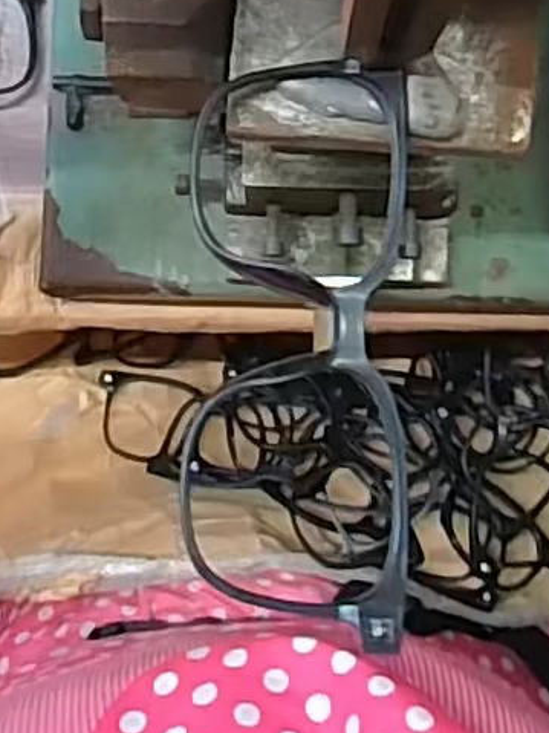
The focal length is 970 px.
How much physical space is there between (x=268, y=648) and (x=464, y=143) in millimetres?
165

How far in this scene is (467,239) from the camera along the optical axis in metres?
0.381

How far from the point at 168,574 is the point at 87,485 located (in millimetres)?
105

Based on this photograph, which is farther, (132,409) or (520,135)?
(132,409)

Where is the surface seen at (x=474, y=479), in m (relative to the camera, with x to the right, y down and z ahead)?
(0.106, 0.058, 0.524)

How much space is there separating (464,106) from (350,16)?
0.119 feet

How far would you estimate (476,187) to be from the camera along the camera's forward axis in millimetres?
381

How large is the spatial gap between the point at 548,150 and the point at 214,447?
282 millimetres

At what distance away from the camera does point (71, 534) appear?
508mm

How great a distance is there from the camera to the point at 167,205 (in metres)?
0.380

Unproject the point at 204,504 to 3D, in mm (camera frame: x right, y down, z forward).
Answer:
(-38, 72, 532)

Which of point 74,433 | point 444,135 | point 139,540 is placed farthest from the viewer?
point 74,433

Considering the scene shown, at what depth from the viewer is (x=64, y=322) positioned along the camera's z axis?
425 millimetres

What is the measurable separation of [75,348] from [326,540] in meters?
0.197

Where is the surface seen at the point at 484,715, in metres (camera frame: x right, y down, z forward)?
(0.061, 0.100, 0.299)

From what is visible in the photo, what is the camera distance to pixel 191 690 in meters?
0.297

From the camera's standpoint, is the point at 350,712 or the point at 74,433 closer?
the point at 350,712

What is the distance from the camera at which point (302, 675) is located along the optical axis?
0.992 feet

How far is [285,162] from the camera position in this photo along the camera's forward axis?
0.301 meters

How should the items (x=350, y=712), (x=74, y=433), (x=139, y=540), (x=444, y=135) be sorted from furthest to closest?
(x=74, y=433)
(x=139, y=540)
(x=350, y=712)
(x=444, y=135)

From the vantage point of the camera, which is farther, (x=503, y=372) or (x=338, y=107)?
(x=503, y=372)

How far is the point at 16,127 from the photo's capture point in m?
0.426

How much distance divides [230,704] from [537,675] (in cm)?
26.6
